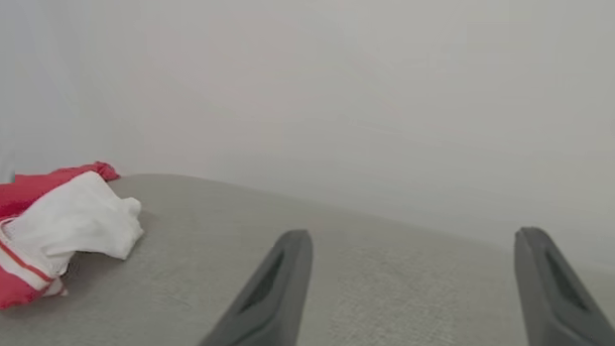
[request] Depth reading at the garment near <20, 234>?
[reply] 43.6 centimetres.
[request] How far away does the spot at <14, 252> sit from the point where this was shot?
[reply] 42.0 centimetres.
[request] How far away does the spot at <423, 205> sit from the point where this was shot?
[reply] 57.8 centimetres.
[request] How far from the camera would you say the spot at <98, 32> is?
[reply] 80.3 centimetres.
[request] More than 20 centimetres between the camera and the spot at <1, 269>? Reply YES or NO.
[reply] YES.
[request] Give me the range from the camera to the spot at <78, 255>.
[reply] 48.5 centimetres.
[request] So how far away from us is the spot at <540, 152> in this picture?
[reply] 46.0 centimetres.
[request] How far off is the spot at <436, 165> from whoever took this picture?
[reply] 54.2 centimetres.
